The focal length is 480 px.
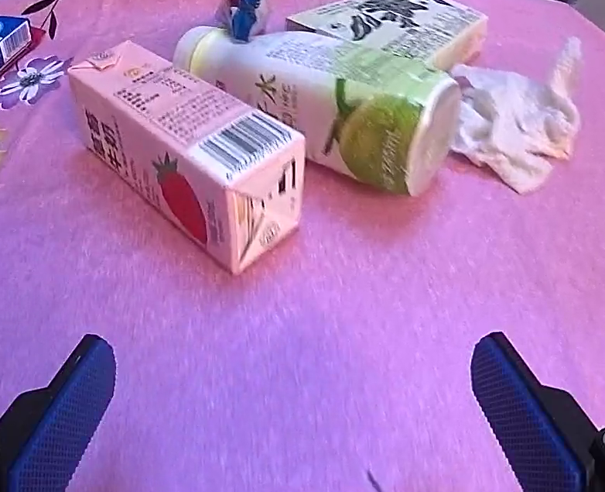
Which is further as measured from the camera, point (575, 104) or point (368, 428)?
point (575, 104)

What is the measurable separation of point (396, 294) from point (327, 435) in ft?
0.210

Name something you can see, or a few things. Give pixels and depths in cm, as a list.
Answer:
- pink strawberry milk carton (188, 151): 16.0 cm
- pink flowered tablecloth (292, 325): 17.7 cm

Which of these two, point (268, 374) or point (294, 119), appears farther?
point (294, 119)

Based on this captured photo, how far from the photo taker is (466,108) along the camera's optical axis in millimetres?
236

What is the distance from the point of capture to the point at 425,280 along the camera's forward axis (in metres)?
0.192

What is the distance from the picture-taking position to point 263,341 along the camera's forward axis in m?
0.172

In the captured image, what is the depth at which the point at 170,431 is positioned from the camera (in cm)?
14.7

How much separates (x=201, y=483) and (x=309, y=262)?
9.7 cm

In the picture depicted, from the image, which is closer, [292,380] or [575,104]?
[292,380]

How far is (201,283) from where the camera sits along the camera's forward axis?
0.186 meters

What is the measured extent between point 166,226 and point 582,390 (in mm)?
188

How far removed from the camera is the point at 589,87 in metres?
0.305

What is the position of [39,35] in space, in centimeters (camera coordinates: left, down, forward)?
(21.3, -16.8, 31.5)

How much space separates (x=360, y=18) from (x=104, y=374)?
26.1 cm

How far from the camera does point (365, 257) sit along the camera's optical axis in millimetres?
198

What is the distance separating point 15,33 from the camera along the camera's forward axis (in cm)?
28.1

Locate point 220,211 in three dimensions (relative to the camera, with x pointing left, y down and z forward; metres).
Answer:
(0.028, -0.012, 0.162)
